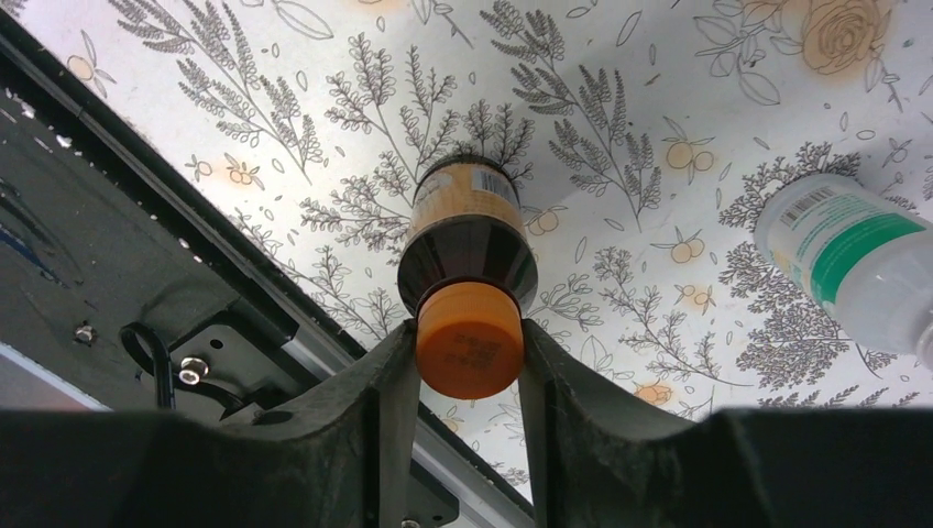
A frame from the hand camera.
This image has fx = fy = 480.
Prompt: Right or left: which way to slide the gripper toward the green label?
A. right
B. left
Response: A

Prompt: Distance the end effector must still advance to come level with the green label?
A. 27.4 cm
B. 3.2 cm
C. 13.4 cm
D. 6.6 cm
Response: B

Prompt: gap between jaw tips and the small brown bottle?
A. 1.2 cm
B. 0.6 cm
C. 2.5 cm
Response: C

